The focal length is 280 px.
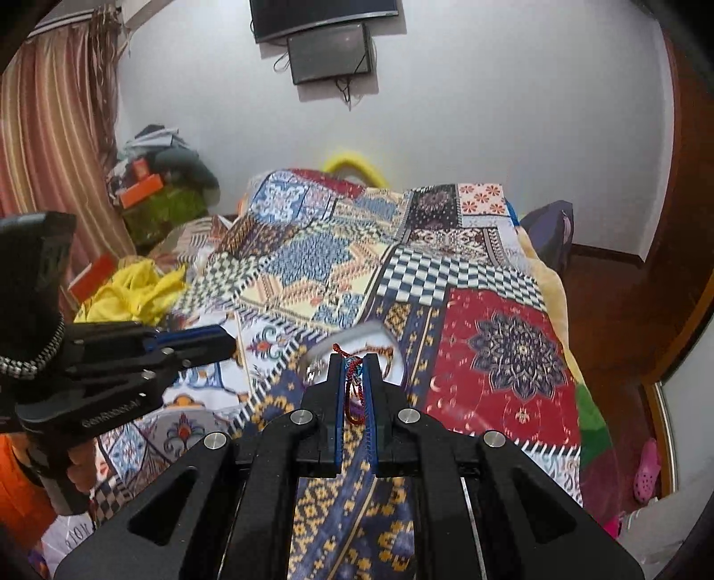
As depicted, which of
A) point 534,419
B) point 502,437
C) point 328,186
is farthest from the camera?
point 328,186

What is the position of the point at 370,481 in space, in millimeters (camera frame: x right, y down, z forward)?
(16, 139, 171)

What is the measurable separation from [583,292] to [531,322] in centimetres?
131.4

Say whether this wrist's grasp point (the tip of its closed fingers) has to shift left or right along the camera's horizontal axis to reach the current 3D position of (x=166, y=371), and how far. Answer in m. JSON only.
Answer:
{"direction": "left", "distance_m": 0.096}

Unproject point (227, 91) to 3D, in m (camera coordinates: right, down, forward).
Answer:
(-0.695, -1.171, 1.153)

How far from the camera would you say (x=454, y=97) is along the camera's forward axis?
0.982 m

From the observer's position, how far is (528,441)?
6.50 inches

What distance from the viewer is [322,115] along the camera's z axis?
1197mm

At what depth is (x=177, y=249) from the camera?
101.2cm

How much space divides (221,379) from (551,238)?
4.485 feet

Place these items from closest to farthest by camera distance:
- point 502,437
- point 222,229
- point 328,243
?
1. point 502,437
2. point 328,243
3. point 222,229

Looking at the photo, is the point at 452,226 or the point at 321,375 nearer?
the point at 321,375

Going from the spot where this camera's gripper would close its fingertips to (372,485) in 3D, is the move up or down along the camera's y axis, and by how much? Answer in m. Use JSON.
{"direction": "down", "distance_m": 0.104}

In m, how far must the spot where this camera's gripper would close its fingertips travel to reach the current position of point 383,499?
0.116

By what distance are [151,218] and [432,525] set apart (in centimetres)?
182.1

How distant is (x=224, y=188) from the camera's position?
1595 mm

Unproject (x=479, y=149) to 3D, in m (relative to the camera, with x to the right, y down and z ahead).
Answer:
(0.645, -0.720, 1.119)

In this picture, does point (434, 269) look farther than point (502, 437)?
Yes

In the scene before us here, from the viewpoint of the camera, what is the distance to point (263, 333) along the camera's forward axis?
0.316 meters

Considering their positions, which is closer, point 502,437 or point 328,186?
point 502,437

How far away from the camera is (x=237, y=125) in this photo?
1.293 m

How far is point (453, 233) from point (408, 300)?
34.1cm

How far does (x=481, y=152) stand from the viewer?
44.35 inches

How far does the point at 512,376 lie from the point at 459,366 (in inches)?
2.13

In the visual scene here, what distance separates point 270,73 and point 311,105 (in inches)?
12.41

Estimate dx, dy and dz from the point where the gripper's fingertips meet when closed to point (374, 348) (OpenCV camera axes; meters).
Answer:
(0.023, 0.014, 0.128)

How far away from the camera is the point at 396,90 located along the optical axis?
103.4 centimetres
